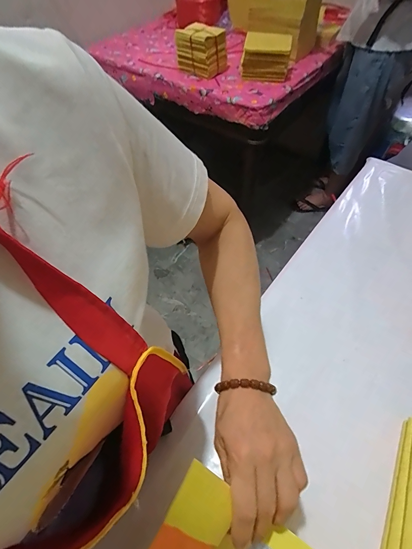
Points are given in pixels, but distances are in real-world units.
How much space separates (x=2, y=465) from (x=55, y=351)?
0.194 feet

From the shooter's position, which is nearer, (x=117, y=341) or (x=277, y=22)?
(x=117, y=341)

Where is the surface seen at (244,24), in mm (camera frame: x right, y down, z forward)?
(170, -1101, 1347)

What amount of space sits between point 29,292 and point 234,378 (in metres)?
0.198

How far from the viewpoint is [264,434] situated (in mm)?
258

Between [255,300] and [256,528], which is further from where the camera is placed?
[255,300]

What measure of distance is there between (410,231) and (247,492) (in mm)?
553

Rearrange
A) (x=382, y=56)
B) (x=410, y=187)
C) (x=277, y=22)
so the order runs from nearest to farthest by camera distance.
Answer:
(x=410, y=187) → (x=382, y=56) → (x=277, y=22)

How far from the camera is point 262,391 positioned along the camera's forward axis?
0.970ft

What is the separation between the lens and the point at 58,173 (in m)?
0.175

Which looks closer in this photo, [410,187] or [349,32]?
[410,187]

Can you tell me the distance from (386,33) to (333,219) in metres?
0.975

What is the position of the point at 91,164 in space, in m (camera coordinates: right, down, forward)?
(-0.070, -0.068, 0.188)

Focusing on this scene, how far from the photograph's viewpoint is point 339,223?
632 millimetres

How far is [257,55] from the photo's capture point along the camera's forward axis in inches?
43.63

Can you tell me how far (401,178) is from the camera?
2.253ft

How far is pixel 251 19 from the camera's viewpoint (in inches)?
50.97

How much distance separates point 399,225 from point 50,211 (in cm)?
63.4

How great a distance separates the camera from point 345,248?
0.596 meters

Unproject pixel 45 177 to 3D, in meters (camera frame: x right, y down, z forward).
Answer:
(-0.090, -0.054, 0.171)

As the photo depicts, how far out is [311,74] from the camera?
1.272m

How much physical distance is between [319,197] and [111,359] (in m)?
2.066

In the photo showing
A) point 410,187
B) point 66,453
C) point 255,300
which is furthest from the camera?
point 410,187
